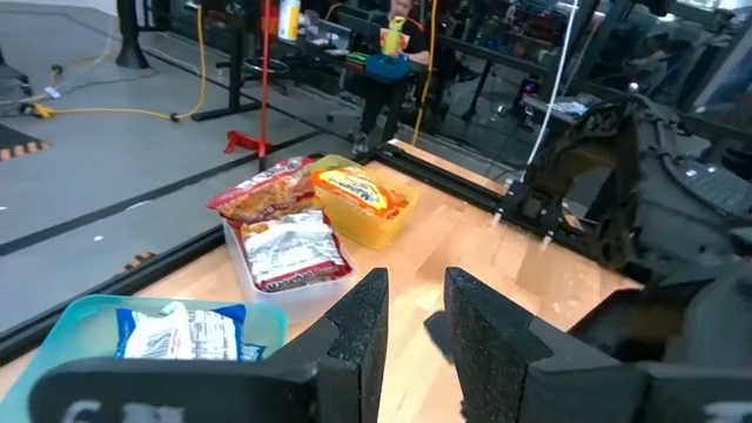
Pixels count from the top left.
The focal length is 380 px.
Question: Gripper needs to go left or right to reach the translucent green plastic bin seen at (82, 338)?
Answer: left

Question: How far forward is the translucent green plastic bin, measured from the fingertips along where the gripper points, in centimeters? Number only.
Answer: 19.9

